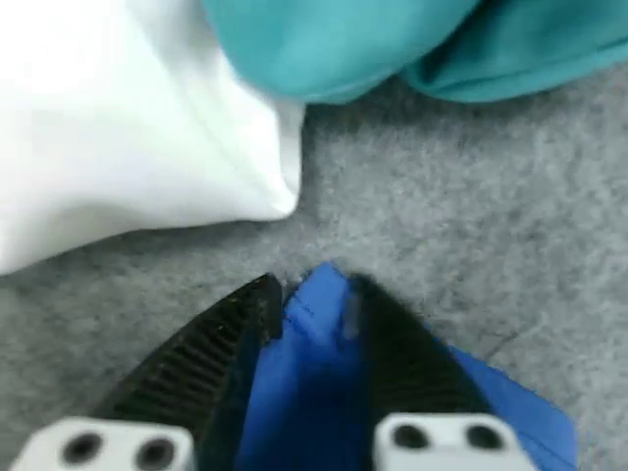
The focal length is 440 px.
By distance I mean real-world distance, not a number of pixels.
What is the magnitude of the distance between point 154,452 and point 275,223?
6.2cm

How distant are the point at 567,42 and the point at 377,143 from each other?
0.162 feet

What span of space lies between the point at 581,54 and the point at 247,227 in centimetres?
8.2

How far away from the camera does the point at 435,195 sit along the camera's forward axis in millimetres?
123

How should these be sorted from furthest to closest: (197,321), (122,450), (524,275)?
(524,275) > (197,321) > (122,450)

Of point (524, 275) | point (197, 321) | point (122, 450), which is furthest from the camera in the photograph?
point (524, 275)

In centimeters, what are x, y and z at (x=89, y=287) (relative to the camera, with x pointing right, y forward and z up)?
(-5.9, 12.0, -1.6)

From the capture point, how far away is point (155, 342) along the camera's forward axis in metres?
0.126

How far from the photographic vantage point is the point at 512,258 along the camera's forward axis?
0.129 m

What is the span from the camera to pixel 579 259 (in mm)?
130

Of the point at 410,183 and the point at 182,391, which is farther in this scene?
the point at 410,183

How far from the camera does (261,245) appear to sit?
0.121m

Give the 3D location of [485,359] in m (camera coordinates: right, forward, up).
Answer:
(0.054, 0.136, -0.039)

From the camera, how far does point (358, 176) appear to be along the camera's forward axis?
11.9cm

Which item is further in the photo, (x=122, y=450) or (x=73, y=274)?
(x=73, y=274)

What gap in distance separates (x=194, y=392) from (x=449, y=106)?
0.092 m

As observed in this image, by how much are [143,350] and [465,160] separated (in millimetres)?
104

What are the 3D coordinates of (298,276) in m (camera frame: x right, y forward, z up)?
(-0.003, 0.125, -0.013)

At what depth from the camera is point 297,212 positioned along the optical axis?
4.72 inches

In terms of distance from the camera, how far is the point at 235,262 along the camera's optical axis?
0.400ft

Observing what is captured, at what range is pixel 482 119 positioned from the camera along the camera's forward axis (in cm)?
11.8
